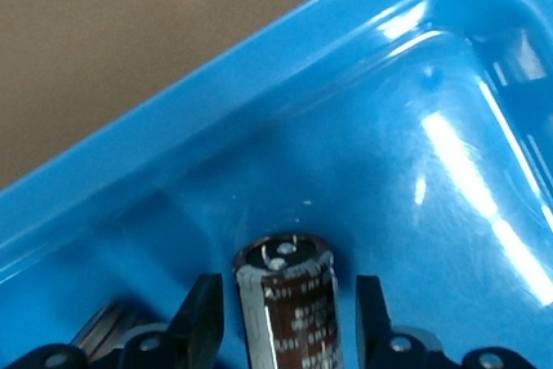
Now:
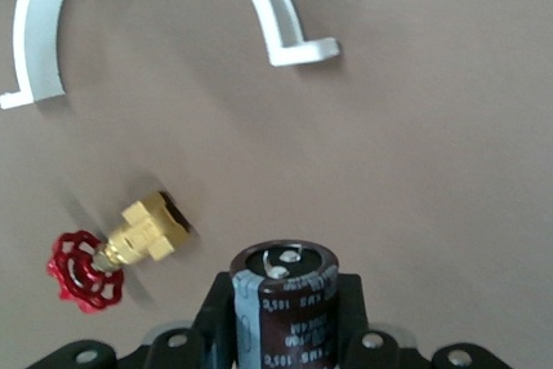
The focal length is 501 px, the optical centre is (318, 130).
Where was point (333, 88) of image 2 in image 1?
out of view
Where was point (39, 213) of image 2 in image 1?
out of view
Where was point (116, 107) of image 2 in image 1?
out of view
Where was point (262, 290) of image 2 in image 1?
moved
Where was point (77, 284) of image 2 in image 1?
out of view
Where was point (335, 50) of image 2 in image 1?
out of view
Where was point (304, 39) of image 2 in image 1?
out of view
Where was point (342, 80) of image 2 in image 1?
out of view
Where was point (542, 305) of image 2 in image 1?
out of view
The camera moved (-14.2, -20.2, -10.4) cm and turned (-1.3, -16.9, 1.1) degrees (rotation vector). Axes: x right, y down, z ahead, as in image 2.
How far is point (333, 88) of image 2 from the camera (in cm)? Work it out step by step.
Same point in image 1: out of view, so can't triangulate
Depth by eye ≈ 25.2 cm
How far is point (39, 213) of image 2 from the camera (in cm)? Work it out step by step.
Same point in image 1: out of view, so can't triangulate
Depth by eye ≈ 33.1 cm
